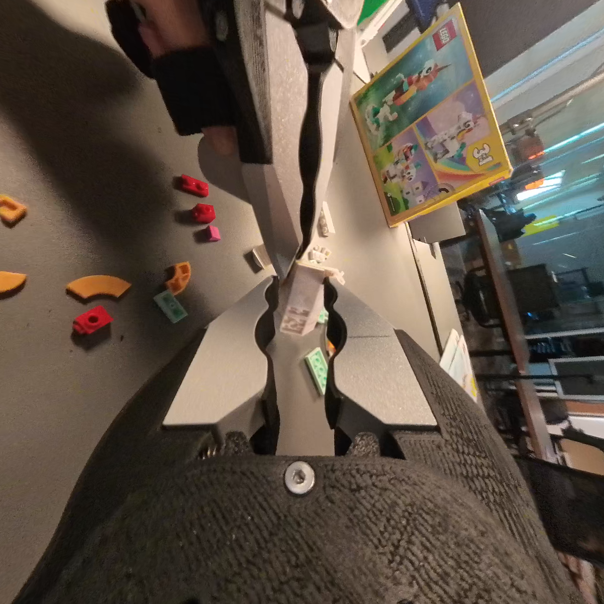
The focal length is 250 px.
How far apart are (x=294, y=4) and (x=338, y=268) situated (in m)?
0.18

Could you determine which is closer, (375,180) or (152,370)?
(152,370)

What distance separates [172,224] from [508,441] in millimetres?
2295

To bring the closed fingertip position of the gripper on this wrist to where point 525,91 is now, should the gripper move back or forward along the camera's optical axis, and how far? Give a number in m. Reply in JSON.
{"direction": "forward", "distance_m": 3.503}

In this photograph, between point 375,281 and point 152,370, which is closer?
point 152,370

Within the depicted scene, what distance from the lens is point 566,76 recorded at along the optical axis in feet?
11.03

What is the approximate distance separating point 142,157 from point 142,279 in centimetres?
7.0

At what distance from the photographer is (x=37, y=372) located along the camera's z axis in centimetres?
9.4

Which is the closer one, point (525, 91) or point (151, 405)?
point (151, 405)

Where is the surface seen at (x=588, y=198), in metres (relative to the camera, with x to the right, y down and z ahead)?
(4.672, -1.694, 4.129)

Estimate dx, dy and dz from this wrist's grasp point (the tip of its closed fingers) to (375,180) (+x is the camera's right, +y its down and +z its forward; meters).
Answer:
(0.106, -0.163, 0.214)

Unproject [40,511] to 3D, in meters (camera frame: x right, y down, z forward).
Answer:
(-0.090, 0.073, 0.088)

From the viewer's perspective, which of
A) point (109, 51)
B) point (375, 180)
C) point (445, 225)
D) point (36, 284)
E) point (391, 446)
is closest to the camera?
point (391, 446)

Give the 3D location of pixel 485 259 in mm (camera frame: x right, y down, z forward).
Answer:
(1437, -331, 1984)

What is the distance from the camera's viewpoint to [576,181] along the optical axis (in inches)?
164.94

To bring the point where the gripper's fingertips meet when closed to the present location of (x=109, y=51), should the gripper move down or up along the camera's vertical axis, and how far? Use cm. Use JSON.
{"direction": "up", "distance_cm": 12.4}

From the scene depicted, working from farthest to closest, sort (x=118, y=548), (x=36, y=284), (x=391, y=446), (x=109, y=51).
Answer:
(x=109, y=51)
(x=36, y=284)
(x=391, y=446)
(x=118, y=548)

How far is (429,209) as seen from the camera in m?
0.35

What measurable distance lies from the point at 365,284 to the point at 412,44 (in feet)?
0.98

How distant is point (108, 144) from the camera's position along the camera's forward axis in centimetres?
12.9

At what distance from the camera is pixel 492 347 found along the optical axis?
4.25 meters

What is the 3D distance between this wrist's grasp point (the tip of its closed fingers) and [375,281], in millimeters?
175

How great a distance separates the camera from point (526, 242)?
4.65m

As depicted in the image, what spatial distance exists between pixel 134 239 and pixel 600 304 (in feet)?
21.17

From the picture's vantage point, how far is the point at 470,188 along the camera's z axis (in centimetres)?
30.8

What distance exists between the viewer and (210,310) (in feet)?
0.49

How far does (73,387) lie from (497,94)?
18.304ft
